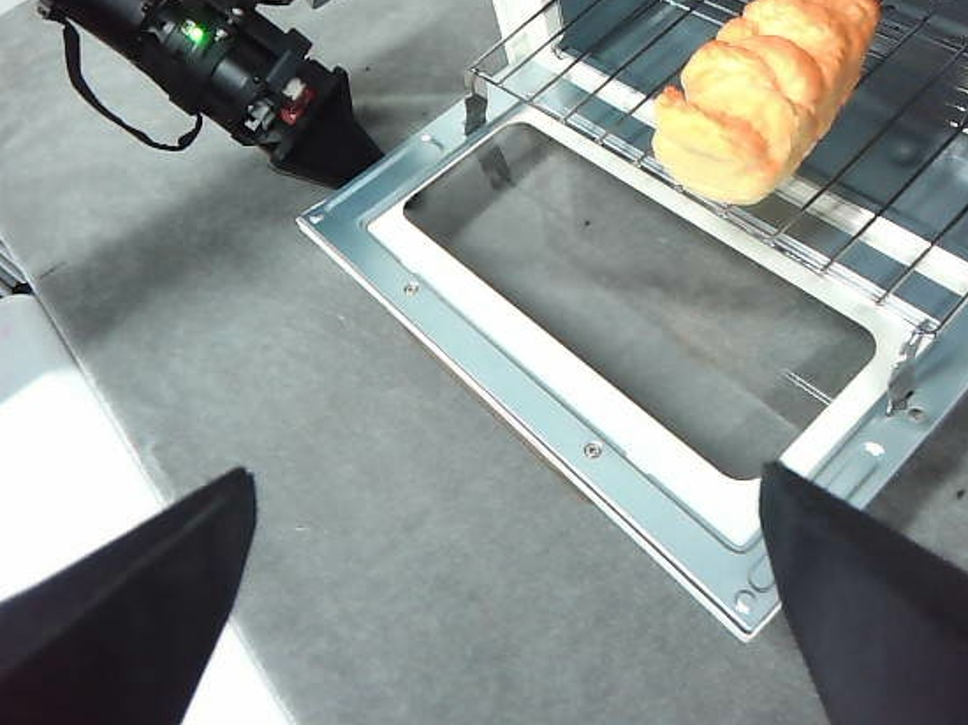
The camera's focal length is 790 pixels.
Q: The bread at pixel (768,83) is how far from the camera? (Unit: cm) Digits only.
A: 29.3
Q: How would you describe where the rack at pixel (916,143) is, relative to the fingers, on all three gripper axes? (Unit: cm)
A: right by 20.3; up by 0.1; forward by 29.4
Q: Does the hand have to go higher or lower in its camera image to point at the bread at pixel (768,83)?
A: up
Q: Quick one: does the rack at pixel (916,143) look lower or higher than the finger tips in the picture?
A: higher
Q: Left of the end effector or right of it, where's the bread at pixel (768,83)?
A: right
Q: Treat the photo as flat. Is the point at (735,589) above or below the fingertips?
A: below
